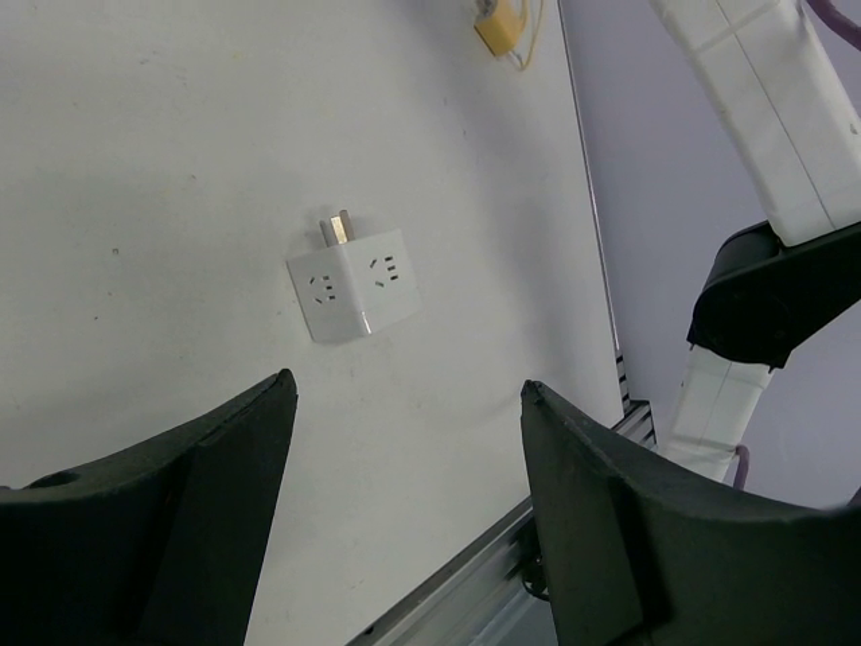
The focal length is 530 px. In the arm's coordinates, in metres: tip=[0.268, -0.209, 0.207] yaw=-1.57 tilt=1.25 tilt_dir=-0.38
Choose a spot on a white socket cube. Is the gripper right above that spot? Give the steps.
White socket cube: pixel (351, 285)
Going straight down, the gripper lands at: (142, 405)
Gap right in the picture ≈ 0.091 m
Gap up in the picture ≈ 0.075 m
Picture right, in the arm's axes = (cos(yaw), sin(yaw)) = (cos(-1.57), sin(-1.57)) = (0.001, -1.000)
Picture up, in the arm's axes = (-sin(yaw), cos(yaw)) = (1.000, 0.001)
Move = gap right × picture right + gap up × picture up = 0.091 × (0.001, -1.000) + 0.075 × (1.000, 0.001) = (0.075, -0.091) m
New position = tip + move = (0.268, -0.209) + (0.075, -0.091) = (0.343, -0.300) m
Length of the move = √(0.075² + (-0.091)²) = 0.118 m
Lined up (within 0.02 m)? 0.118 ≥ 0.02, so no
